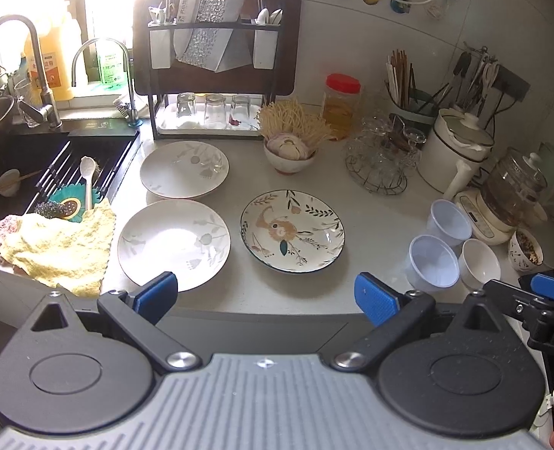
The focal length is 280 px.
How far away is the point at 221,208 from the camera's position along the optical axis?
53.8 centimetres

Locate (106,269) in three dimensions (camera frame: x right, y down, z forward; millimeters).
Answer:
(-284, 79, 412)

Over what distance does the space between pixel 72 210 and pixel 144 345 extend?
2.223ft

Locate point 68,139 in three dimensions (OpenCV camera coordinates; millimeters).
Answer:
(-601, -239, 631)

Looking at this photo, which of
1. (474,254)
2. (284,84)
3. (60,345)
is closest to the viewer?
(60,345)

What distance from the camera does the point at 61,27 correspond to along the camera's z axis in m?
0.49

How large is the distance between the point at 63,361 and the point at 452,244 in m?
0.65

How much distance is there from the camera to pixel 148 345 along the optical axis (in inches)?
2.52

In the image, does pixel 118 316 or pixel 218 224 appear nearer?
pixel 118 316

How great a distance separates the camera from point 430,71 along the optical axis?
67.2 cm

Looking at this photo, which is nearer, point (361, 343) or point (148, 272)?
point (361, 343)

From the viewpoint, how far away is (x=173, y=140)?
0.65 metres

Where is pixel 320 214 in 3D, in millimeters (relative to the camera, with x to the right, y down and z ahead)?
(83, -19, 539)

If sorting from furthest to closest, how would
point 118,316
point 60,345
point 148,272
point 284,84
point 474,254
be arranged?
point 284,84, point 474,254, point 148,272, point 118,316, point 60,345

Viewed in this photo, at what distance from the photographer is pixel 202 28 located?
0.46 metres

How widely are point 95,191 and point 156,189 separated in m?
0.23

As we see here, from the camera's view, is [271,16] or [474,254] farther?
[474,254]

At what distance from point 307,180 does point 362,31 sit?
0.44m

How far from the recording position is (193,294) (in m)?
0.42

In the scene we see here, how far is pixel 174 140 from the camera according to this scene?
2.138ft

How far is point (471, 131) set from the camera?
0.57 metres

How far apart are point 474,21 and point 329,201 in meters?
0.73

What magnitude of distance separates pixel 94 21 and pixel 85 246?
0.74 metres
